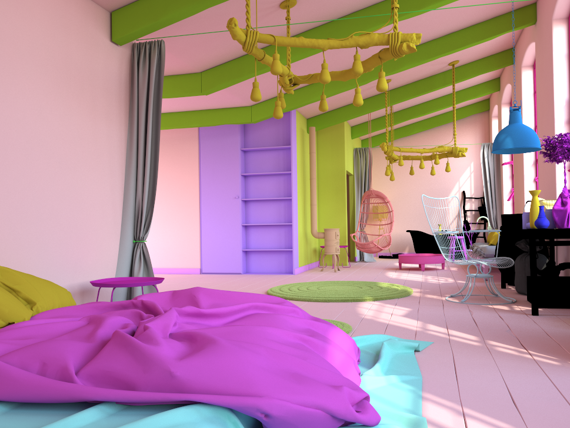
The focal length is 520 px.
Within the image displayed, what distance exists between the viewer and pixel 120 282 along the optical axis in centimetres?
440

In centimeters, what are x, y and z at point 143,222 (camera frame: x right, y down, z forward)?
(-138, 9, 512)

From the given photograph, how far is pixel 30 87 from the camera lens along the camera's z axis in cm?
395

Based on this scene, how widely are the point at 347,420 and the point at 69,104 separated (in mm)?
3562

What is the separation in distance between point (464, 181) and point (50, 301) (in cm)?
1238

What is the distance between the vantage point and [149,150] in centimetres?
512

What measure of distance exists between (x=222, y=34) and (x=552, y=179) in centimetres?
467

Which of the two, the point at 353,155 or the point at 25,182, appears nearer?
the point at 25,182

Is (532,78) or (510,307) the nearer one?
(510,307)

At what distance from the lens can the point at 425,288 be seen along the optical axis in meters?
7.15

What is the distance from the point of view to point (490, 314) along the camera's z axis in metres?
5.02

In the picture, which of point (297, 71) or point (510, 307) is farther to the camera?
point (297, 71)

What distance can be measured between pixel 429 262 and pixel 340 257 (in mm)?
2241

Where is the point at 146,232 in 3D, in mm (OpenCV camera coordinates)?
(-1384, 188, 5207)

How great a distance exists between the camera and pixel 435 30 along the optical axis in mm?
7731

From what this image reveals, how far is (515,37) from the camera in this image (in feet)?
30.0

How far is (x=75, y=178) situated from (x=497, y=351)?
3.57 metres

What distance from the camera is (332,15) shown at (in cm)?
632

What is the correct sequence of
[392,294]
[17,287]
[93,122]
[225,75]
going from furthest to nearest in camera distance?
[225,75]
[392,294]
[93,122]
[17,287]

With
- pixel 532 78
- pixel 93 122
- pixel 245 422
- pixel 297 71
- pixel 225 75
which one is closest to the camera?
pixel 245 422

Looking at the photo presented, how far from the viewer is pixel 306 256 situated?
34.0 feet

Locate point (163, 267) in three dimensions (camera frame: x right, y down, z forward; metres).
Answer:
(-2.35, 1.04, 10.12)

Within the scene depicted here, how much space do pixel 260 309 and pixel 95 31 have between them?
324cm
